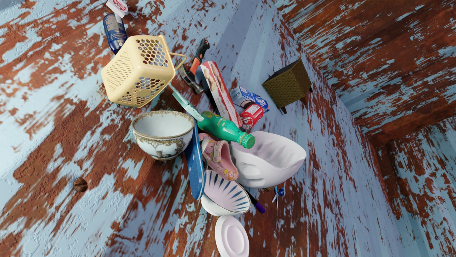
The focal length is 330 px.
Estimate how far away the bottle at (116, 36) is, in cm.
92.2
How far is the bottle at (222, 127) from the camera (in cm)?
103.5
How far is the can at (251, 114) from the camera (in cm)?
135.9
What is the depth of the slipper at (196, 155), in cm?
88.9
